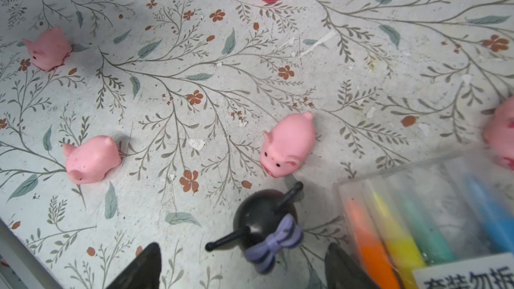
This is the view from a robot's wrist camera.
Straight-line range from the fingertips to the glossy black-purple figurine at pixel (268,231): 2.3 cm.
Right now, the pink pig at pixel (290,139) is 8.0 cm from the gripper tips.
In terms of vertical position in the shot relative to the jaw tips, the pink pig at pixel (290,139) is further up.
